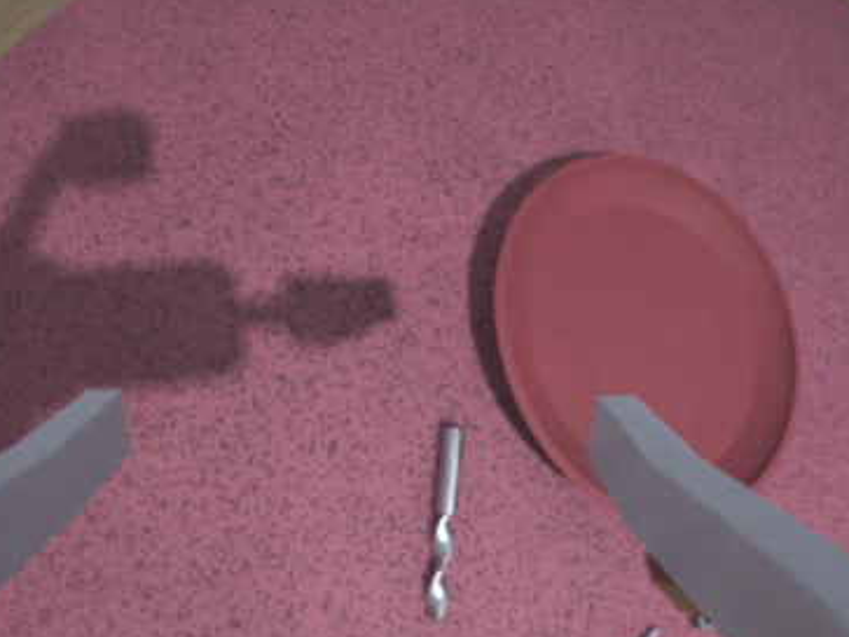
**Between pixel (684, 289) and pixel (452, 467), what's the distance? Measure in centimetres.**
16.1

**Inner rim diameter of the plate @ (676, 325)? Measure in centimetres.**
18.1

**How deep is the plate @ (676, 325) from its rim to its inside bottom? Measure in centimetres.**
1.7

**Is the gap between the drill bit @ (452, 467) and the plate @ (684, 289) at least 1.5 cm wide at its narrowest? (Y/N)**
Y

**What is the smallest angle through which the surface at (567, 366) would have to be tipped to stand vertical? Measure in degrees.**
90

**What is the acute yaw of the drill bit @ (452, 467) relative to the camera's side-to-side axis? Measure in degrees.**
85

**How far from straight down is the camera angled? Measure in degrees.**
21

